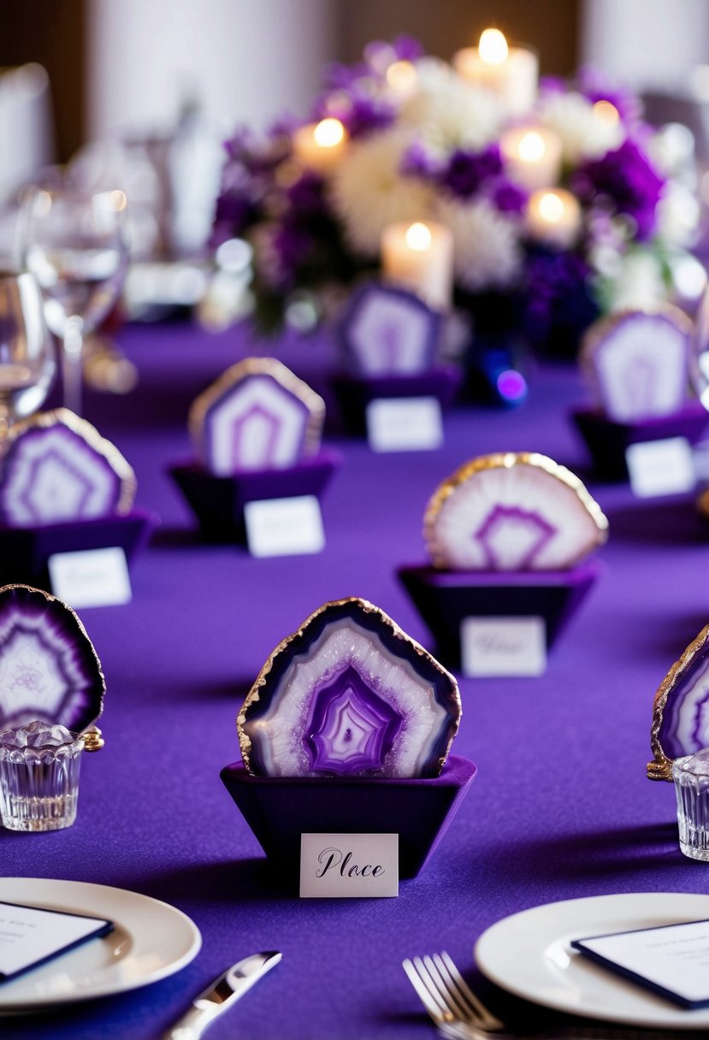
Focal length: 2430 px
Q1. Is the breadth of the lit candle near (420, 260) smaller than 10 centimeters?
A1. Yes

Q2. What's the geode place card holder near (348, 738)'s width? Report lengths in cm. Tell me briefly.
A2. My estimate is 9.7 centimeters.

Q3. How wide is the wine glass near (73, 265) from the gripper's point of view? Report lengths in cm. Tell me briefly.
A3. Roughly 7.1 centimeters.

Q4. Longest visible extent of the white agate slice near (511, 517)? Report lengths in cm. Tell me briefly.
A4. I make the white agate slice near (511, 517) about 9.1 centimeters.

